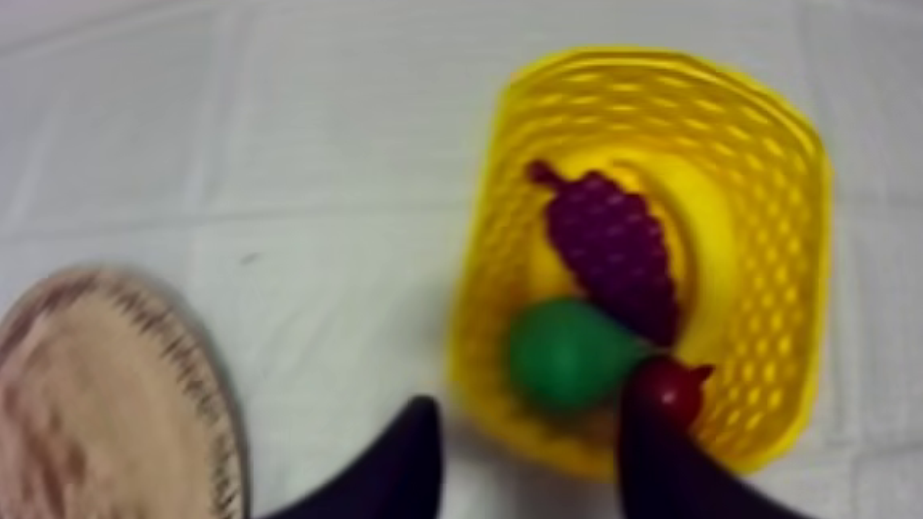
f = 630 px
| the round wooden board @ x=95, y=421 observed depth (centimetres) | 36 |
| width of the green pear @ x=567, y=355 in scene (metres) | 0.06 |
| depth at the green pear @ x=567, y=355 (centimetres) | 31 |
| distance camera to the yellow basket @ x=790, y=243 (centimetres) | 33 |
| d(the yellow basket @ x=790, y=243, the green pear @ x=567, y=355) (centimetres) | 14 |
